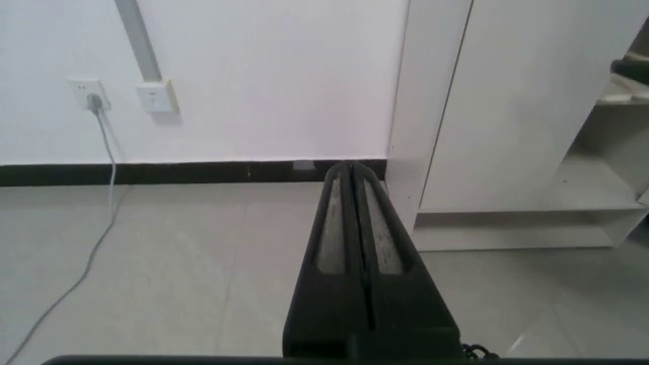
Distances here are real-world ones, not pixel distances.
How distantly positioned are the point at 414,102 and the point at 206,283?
59.3cm

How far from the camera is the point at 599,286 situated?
748mm

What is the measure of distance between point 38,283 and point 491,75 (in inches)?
39.25

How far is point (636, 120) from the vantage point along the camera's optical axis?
2.377ft

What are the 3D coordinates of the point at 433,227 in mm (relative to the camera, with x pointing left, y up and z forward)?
(-283, -98, 830)

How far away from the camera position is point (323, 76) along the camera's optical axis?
2.587 ft

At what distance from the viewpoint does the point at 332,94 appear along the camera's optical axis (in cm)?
81.9

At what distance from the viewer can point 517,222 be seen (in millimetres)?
841

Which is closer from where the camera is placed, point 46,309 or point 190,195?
point 46,309

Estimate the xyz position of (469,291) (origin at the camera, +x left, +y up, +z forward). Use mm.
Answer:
(-329, -229, 729)

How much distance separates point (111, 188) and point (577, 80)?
3.579 feet

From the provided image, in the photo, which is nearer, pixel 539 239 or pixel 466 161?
pixel 466 161

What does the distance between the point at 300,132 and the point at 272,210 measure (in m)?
0.221

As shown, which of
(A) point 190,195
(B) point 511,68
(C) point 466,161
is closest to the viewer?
(B) point 511,68

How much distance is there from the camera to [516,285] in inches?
29.30

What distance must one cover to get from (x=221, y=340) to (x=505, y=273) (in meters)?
0.645

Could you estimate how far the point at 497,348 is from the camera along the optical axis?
0.638m

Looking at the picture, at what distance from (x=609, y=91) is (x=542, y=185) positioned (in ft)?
0.686

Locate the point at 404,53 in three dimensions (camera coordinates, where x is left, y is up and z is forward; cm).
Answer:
(-18.6, 30.4, 73.7)

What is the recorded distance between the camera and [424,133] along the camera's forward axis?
2.073 ft

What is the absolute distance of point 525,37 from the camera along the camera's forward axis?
0.472 meters

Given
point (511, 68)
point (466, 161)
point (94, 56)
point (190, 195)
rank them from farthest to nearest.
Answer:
point (190, 195), point (94, 56), point (466, 161), point (511, 68)

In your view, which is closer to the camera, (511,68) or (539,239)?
(511,68)
